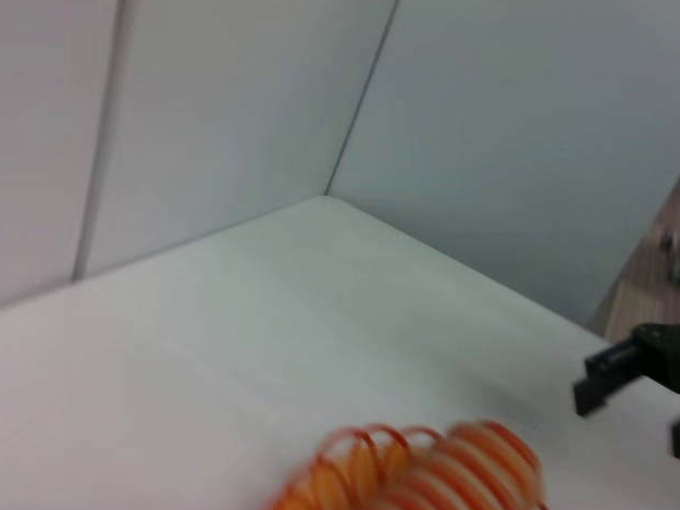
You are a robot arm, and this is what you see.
Seen from the camera, of the bread at (484, 467) and the spot at (559, 377) the further one is the spot at (559, 377).
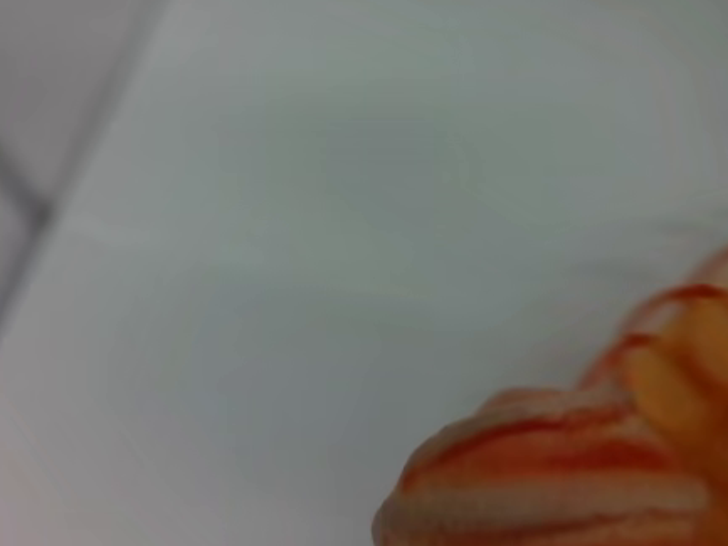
Seen from the camera, of the spot at (409, 63) and the spot at (284, 474) the further one is the spot at (409, 63).
